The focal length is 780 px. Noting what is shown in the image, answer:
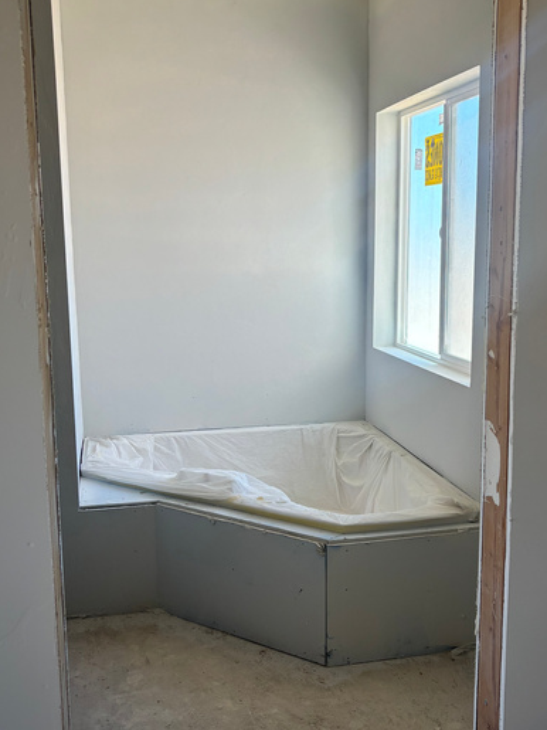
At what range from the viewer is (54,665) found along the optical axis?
1317 millimetres

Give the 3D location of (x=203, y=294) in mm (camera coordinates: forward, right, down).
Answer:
(4086, -366, -371)

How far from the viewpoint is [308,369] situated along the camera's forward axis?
4.24m

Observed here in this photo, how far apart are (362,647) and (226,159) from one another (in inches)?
96.6

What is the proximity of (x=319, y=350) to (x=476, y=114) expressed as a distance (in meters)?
1.56

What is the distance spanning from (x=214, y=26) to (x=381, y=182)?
3.72 ft

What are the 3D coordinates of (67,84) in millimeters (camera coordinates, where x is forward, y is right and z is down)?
(3786, -997, -1357)

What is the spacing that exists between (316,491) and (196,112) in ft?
6.59

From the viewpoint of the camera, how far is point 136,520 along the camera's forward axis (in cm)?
317

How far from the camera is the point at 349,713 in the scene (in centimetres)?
255

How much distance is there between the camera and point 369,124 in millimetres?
4070

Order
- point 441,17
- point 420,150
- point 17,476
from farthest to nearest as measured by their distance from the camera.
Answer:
point 420,150 → point 441,17 → point 17,476

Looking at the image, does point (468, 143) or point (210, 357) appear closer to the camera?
point (468, 143)

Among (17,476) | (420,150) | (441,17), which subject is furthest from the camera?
(420,150)

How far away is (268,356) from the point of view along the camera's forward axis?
4188 mm

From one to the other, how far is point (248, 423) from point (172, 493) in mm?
1041

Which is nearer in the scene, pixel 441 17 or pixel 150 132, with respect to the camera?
pixel 441 17

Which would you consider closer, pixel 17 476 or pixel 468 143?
pixel 17 476

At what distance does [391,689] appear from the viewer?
2686 millimetres

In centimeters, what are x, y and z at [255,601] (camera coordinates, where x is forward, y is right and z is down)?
(294, -7, 89)

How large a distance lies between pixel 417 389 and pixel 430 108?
1.27m

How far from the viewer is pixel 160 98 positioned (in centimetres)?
389

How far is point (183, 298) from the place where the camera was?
407 cm
